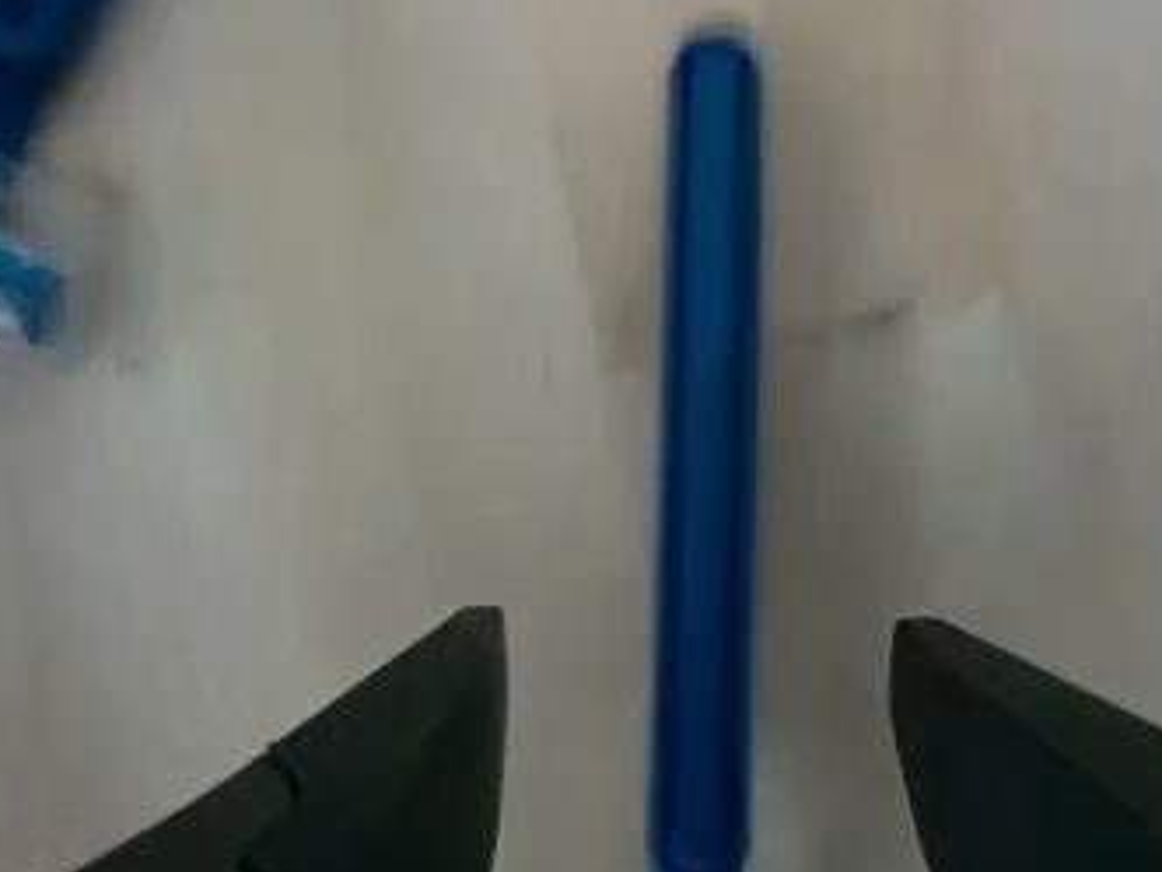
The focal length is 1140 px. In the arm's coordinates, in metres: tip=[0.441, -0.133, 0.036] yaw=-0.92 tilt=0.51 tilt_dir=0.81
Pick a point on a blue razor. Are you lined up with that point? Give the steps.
Blue razor: pixel (715, 488)
Where the gripper would land: (702, 661)
Error right in the image ~ 0.001 m
Error up in the image ~ 0.017 m
Image right, in the arm's axes = (cos(yaw), sin(yaw)) = (cos(-0.92), sin(-0.92)) = (0.606, -0.796)
Image up, in the arm's axes = (-sin(yaw), cos(yaw)) = (0.796, 0.606)
Move = error right * image right + error up * image up = 0.001 * (0.606, -0.796) + 0.017 * (0.796, 0.606) = (0.014, 0.010) m
Goal = tip + move = (0.441, -0.133) + (0.014, 0.010) = (0.455, -0.123) m
Distance to move = sqrt(0.014**2 + 0.010**2) = 0.017 m
Lined up (within 0.02 m)? 0.017 < 0.02, so yes
